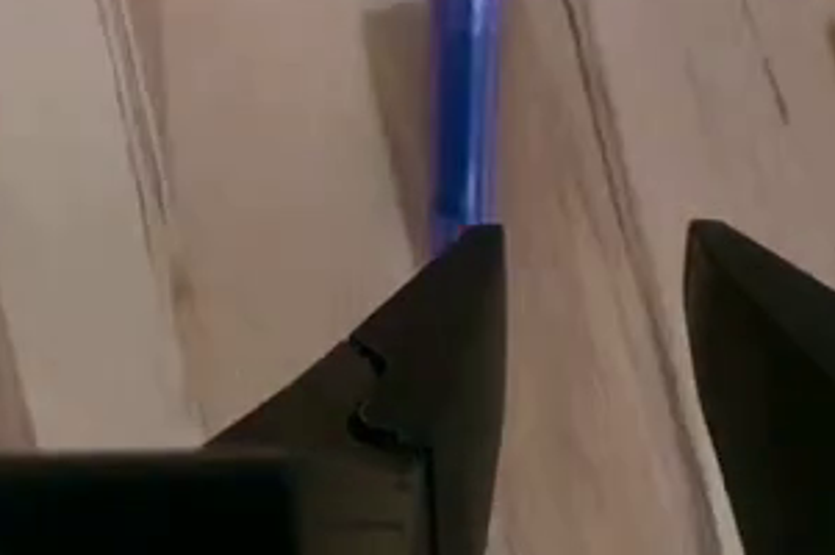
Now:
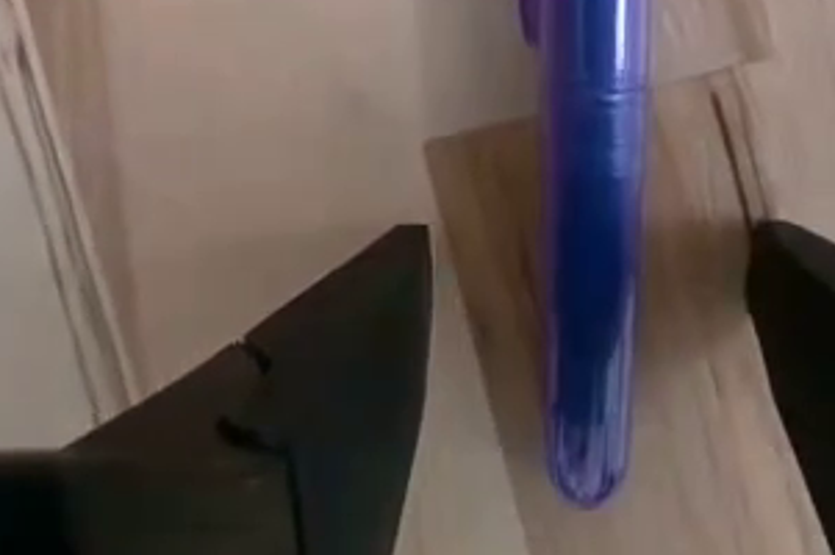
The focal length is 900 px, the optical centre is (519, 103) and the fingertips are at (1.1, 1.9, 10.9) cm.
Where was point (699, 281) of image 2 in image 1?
[550, 129]
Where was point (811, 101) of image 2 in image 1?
out of view
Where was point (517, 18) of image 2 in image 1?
out of view
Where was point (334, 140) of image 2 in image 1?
[302, 9]
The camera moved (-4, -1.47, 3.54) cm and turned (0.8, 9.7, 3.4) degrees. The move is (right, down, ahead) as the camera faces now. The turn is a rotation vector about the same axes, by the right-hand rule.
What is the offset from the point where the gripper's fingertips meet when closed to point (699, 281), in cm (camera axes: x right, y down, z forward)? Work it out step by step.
In image 1: (550, 129)
Lens distortion: small
With the camera's turn undone = (550, 129) rotated by (-0.8, -9.7, -3.4) degrees = (399, 145)
Parallax in x = 399 - 699 = -300 px
Pixels from centre = 399 - 519 = -120 px
Depth = (focal length * move right - pixels from centre * move ahead) / parallax = (900 * (-4) - (-120) * 3.54) / (-300) = (-3600 - (-424.8)) / (-300) = -3175.2 / (-300) = 10.6 cm
Right of the camera = (x - centre x) * depth / focal length = (699 - 519) * 10.6 / 900 = 2.1 cm
Down from the camera = (y - centre y) * depth / focal length = (281 - 103) * 10.6 / 900 = 2.1 cm
Offset = (right, down, depth) - fingertips = (2.1, 2.1, 10.6) - (1.1, 1.9, 10.9) = (1.0, 0.2, -0.3) cm
Between the fingers? yes
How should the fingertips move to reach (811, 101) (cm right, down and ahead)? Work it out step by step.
In image 1: out of view, so can't triangulate
Depth by eye ~ 10.3 cm
Right of the camera = (x - centre x) * depth / focal length = (811 - 519) * 10.3 / 900 = 3.3 cm
Down from the camera = (y - centre y) * depth / focal length = (101 - 103) * 10.3 / 900 = 0.0 cm
Offset = (right, down, depth) - fingertips = (3.3, 0.0, 10.3) - (1.1, 1.9, 10.9) = (2.2, -1.9, -0.6) cm
Between the fingers? no
